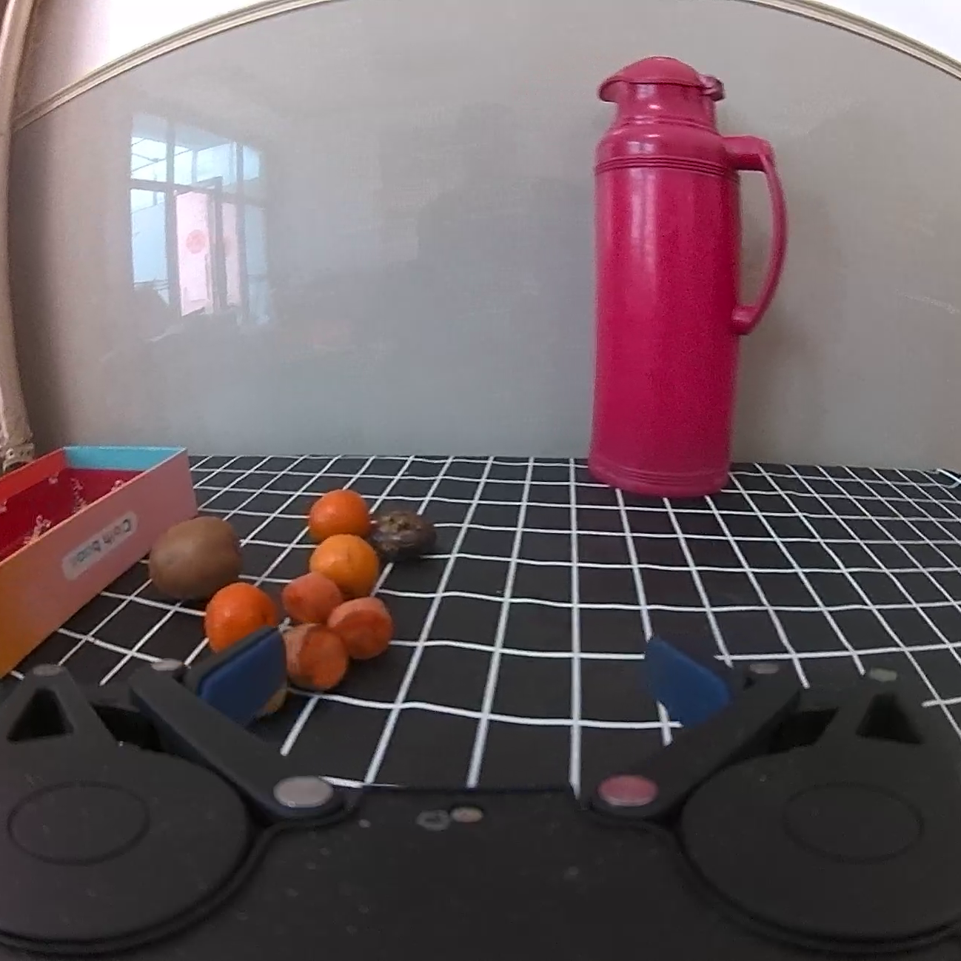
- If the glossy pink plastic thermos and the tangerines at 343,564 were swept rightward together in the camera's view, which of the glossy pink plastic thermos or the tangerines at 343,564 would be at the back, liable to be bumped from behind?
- the tangerines
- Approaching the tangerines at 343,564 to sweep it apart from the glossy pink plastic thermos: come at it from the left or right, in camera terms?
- right
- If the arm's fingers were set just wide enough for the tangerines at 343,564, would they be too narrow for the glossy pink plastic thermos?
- yes
